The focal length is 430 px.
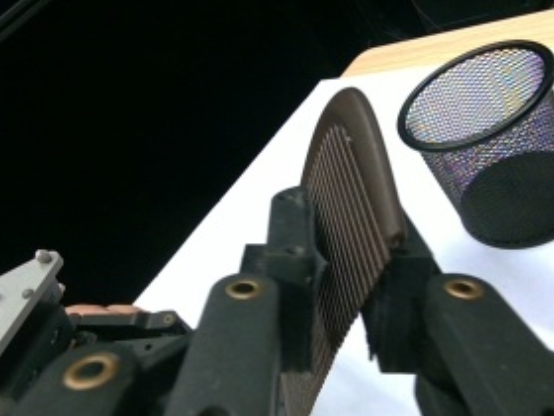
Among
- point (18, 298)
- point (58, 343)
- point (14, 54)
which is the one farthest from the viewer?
point (14, 54)

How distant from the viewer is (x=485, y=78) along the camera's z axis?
26.5 centimetres

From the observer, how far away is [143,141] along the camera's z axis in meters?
1.23

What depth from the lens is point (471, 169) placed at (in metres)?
0.23

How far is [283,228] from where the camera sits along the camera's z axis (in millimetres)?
88

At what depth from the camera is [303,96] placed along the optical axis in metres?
1.56

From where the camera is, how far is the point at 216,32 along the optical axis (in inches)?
51.71

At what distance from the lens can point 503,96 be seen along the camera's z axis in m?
0.26

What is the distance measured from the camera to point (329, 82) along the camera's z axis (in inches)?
24.44

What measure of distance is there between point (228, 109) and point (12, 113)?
59.0 cm

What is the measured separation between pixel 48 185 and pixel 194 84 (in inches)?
19.49

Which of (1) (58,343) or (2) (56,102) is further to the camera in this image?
(2) (56,102)

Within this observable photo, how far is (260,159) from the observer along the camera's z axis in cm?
59.4

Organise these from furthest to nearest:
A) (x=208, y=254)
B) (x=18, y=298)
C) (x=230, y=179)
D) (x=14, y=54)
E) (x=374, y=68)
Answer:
(x=230, y=179), (x=14, y=54), (x=374, y=68), (x=208, y=254), (x=18, y=298)

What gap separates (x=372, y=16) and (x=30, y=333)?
1.50 meters

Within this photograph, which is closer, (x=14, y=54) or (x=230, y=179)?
(x=14, y=54)

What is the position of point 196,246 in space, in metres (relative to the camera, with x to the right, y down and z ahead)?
(-0.099, 0.048, 0.542)

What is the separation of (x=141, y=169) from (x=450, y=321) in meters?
1.26

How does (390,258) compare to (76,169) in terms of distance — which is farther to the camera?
(76,169)

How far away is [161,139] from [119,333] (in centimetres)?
110.4

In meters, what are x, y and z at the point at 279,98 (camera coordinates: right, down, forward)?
(0.013, -0.385, 1.496)

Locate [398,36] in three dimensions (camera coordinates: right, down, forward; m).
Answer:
(0.441, -0.619, 1.516)
